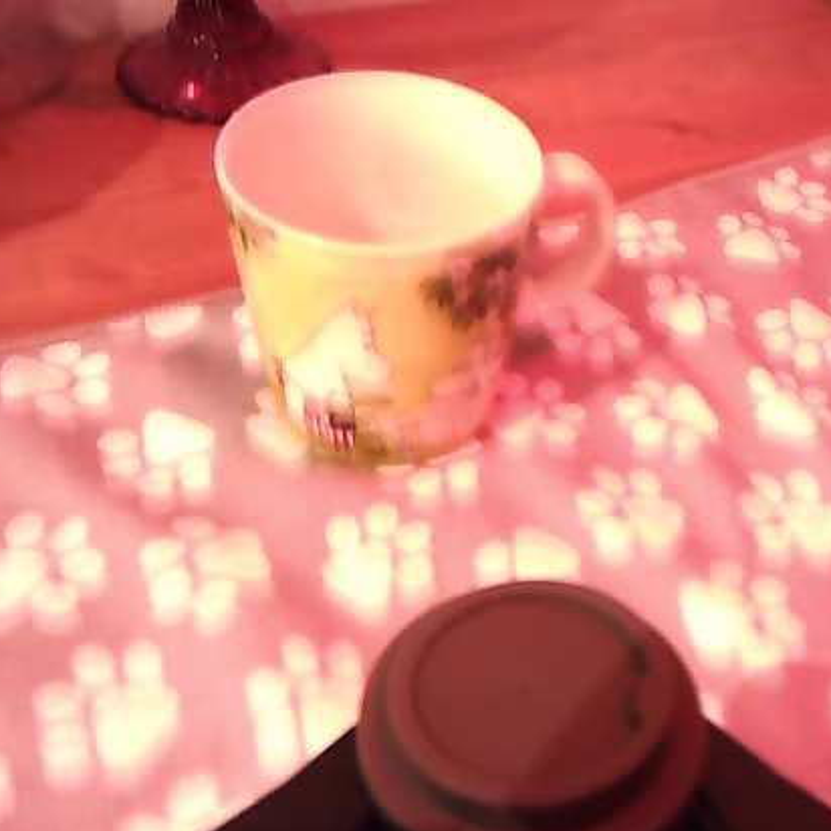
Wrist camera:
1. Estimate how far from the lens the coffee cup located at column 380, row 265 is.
8.1 in
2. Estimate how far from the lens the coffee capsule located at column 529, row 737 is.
3.3 in
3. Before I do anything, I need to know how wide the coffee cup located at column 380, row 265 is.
4.2 in
